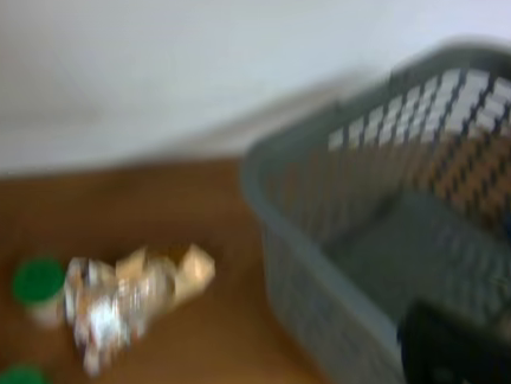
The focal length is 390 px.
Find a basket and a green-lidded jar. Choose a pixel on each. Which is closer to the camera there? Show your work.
Basket: at (385, 185), depth ≈ 66.6 cm
Green-lidded jar: at (40, 274), depth ≈ 52.6 cm
Compare the depths: 52.6 < 66.6
Closer to the camera: green-lidded jar
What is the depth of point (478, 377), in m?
0.071
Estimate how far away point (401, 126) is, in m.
0.546
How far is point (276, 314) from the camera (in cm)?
55.2
